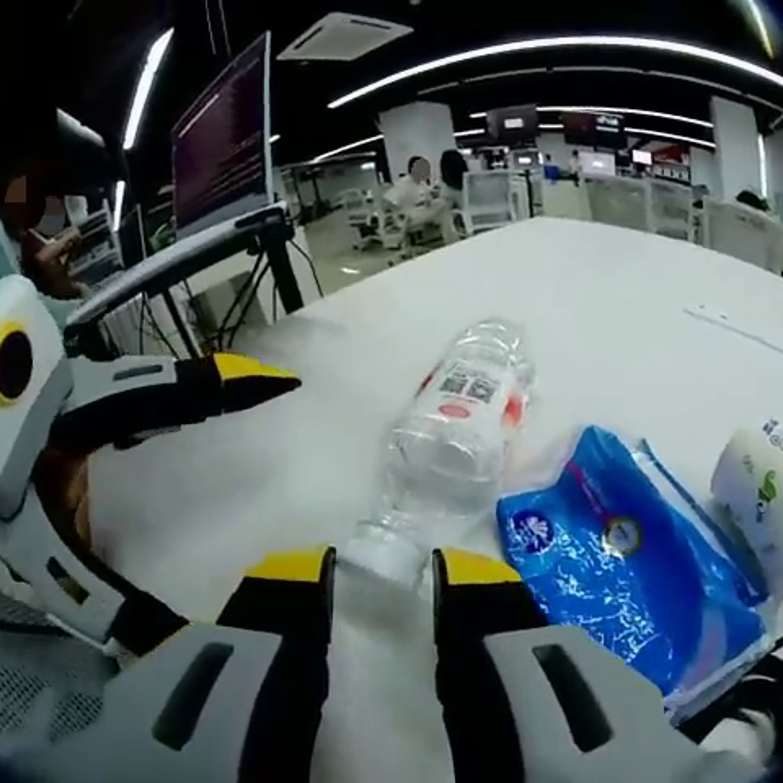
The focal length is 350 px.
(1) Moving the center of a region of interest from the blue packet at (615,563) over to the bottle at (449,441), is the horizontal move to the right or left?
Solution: left
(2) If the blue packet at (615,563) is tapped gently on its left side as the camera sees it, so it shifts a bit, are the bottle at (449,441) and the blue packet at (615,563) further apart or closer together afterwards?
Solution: further apart
